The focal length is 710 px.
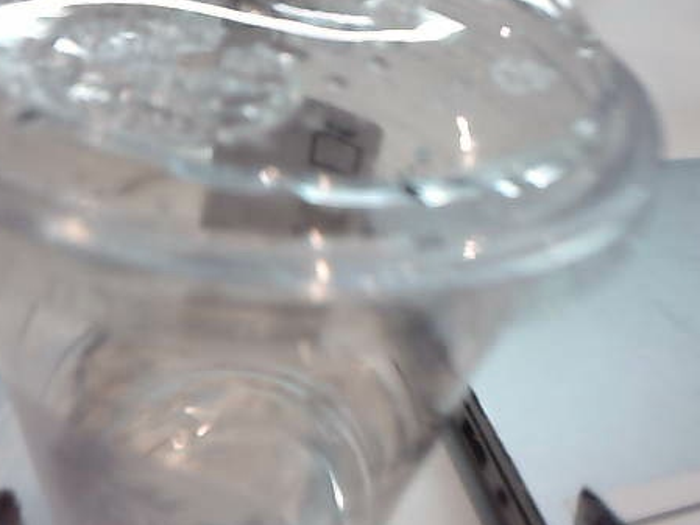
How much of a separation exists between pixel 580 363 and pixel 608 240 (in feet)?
0.230

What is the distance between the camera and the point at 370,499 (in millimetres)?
184

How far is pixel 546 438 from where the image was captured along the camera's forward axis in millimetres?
182

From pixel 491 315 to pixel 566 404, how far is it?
41 millimetres

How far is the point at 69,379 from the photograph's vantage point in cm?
19.6

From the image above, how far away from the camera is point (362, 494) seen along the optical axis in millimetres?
185

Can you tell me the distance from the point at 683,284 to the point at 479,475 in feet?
0.354

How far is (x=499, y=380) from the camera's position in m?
0.196

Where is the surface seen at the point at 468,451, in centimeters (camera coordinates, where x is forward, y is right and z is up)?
(19.4, 3.2, -5.1)

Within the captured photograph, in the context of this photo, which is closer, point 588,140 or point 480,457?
point 480,457

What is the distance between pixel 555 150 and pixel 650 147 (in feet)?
0.193

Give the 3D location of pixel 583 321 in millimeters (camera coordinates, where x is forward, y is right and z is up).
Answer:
(220, 73, -18)

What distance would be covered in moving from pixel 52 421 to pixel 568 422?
0.134m

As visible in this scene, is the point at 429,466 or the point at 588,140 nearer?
the point at 429,466

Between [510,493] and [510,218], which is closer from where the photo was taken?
[510,493]

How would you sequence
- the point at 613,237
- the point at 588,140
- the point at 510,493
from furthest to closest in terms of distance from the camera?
the point at 588,140
the point at 613,237
the point at 510,493

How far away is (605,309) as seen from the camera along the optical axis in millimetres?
226

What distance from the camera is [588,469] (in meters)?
0.177

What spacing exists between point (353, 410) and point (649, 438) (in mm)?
80

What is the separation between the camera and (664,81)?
1.473 feet

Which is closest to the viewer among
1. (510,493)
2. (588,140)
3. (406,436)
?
(510,493)

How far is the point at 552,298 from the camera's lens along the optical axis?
228mm

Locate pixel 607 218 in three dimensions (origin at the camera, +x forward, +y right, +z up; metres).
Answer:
(0.270, 0.099, 0.017)
